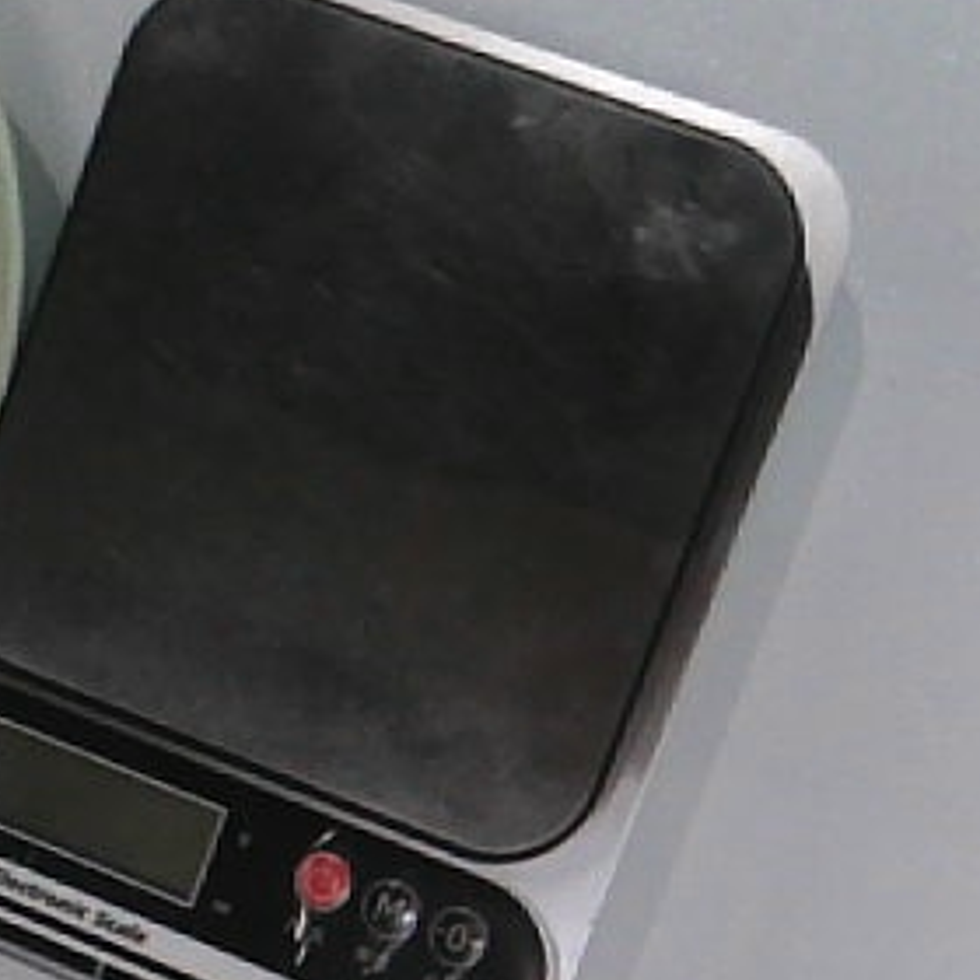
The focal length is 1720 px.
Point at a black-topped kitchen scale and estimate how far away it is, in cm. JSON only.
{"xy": [421, 327], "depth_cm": 32.4}
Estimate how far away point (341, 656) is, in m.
0.326
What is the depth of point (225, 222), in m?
0.330
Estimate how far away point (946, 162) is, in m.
0.347
